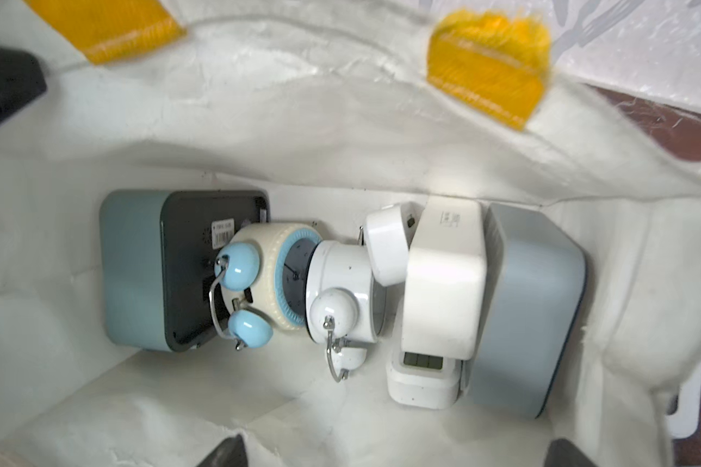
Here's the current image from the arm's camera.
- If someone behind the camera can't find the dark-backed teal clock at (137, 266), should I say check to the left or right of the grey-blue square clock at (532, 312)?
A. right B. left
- B
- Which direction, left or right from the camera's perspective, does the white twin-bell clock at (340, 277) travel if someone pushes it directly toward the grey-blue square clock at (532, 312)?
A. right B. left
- A
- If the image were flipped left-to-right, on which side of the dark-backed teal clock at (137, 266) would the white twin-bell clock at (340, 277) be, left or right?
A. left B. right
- A
